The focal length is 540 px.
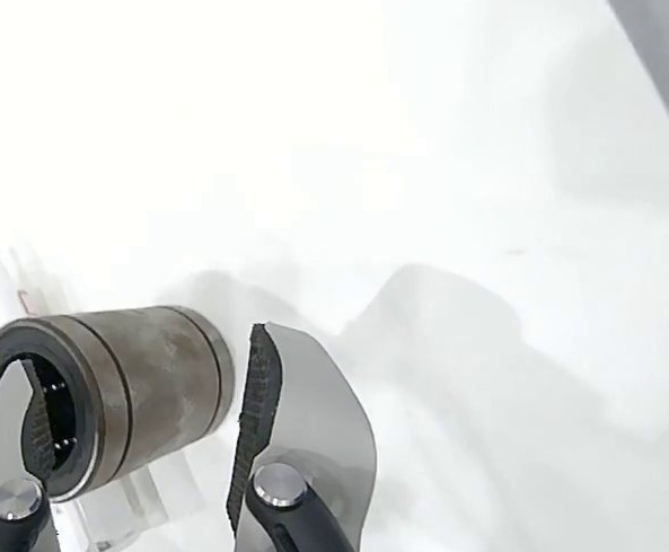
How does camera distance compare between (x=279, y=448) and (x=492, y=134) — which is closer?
(x=279, y=448)

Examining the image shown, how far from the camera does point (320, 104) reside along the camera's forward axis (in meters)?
0.175

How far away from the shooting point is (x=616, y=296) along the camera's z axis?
0.149 metres

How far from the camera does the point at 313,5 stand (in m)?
0.175

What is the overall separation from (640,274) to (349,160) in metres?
0.081

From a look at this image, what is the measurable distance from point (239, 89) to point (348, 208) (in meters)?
0.055

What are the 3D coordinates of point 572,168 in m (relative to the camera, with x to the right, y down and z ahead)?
(0.057, -0.025, 0.153)

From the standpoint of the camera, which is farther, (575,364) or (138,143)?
(138,143)

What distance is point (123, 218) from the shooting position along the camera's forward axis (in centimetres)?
20.1

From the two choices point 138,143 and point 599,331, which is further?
point 138,143

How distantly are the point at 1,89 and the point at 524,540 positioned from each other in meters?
0.261

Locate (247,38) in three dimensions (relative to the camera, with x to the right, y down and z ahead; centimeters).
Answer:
(-2.9, -7.6, 18.2)

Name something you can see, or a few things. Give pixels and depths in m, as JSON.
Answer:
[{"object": "dark grey metal cylinder", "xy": [150, 387], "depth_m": 0.144}]

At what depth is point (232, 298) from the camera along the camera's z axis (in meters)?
0.185

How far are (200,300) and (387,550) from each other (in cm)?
10.3

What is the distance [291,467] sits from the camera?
0.088 metres

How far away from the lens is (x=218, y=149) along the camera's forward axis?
0.187 metres

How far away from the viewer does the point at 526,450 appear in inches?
6.11
